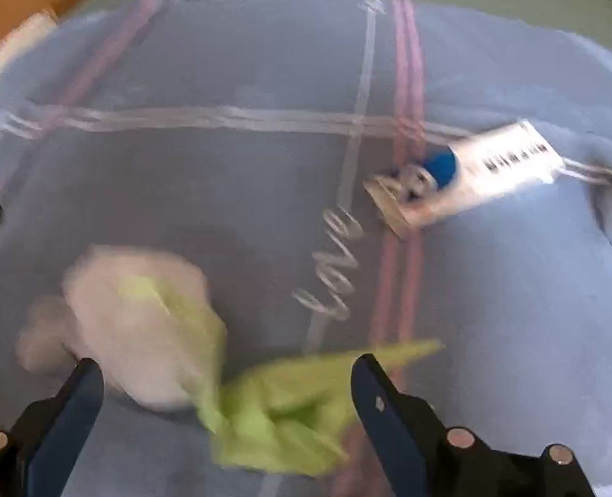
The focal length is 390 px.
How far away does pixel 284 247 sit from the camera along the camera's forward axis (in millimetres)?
222

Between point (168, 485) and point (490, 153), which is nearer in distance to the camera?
point (168, 485)

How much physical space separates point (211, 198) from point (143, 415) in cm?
14.3

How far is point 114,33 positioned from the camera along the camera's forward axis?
41.9 centimetres

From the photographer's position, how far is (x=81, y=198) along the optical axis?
25.9cm

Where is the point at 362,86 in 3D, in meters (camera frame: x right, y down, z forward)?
(0.051, -0.135, 0.302)

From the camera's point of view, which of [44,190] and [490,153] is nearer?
[490,153]

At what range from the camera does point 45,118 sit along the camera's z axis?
1.080ft

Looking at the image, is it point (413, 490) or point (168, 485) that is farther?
point (168, 485)

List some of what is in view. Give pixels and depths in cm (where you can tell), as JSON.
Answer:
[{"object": "white crumpled bag", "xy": [136, 318]}, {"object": "green crumpled paper", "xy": [286, 418], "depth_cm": 16.2}, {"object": "white carton", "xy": [480, 171], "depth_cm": 21.5}]

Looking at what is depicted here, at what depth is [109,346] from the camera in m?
0.140

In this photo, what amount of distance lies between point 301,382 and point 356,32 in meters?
0.348

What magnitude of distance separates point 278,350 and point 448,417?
0.302 ft

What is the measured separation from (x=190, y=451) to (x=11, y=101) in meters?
0.477

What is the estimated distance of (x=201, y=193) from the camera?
0.250 m

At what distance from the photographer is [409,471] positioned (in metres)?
0.076

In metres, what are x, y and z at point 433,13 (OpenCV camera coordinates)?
(0.165, -0.276, 0.383)

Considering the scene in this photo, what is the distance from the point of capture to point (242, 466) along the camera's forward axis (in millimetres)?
156
